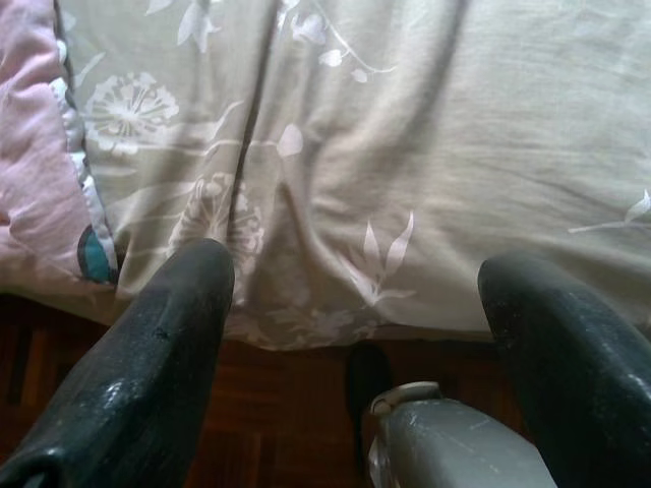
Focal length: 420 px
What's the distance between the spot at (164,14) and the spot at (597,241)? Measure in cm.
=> About 30.0 centimetres
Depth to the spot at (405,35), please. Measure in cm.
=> About 25.2 centimetres
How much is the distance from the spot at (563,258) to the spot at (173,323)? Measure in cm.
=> About 23.7 centimetres
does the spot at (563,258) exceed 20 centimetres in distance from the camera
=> Yes
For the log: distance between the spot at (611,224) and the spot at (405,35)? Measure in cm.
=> About 16.6 centimetres
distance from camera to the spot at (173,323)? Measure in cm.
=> About 6.5 centimetres
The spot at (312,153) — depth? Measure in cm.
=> About 24.4 centimetres
